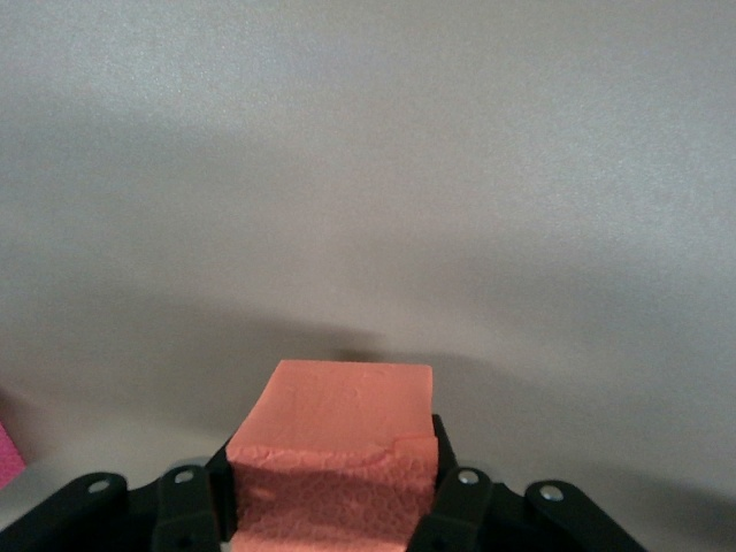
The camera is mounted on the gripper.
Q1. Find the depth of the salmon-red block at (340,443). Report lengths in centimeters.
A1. ~12.3 centimetres

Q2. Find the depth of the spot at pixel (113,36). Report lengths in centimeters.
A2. ~18.1 centimetres

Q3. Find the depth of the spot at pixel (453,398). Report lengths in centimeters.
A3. ~22.0 centimetres

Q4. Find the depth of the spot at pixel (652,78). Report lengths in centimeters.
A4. ~18.2 centimetres

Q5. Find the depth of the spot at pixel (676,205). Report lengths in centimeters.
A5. ~19.5 centimetres

